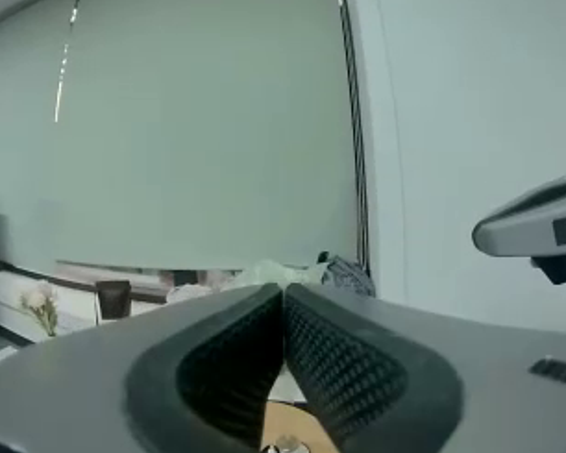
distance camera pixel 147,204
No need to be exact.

136 cm

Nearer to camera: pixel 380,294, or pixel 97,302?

Pixel 380,294

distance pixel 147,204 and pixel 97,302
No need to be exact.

56 cm

